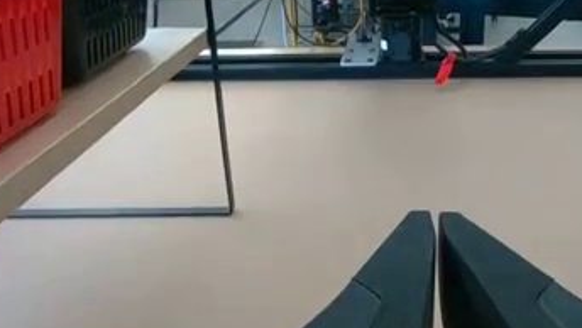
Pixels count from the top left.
Input: what depth is the spot at pixel (27, 0) at
A rough figure will do. Tell me briefly.
Output: About 0.26 m.
Input: Range to the spot at pixel (318, 200)? A rough figure will do. Tell me briefly.
Output: Looks like 0.46 m.
Input: I'm checking: the spot at pixel (378, 120) further than 0.3 m from the camera? (Y/N)
Output: Y.
Input: What depth would a depth sensor at the camera report for the spot at pixel (192, 202)? A rough figure will do. Answer in a sentence.
Output: Its depth is about 0.48 m.
Input: distance from camera to the spot at pixel (271, 244)? A rough figure will do. Tell me briefly.
Output: 0.42 m.
Input: More than 0.8 m between the camera and the spot at pixel (364, 234)? (Y/N)
Output: N.
Input: depth of the spot at pixel (393, 181)
A rough figure will do. Answer in a sentence.
Output: I'd estimate 0.47 m.
Input: Find the distance between the spot at pixel (378, 120) and the spot at pixel (364, 234). A rough figure will do. Tell me briefly.
Output: About 0.20 m apart.
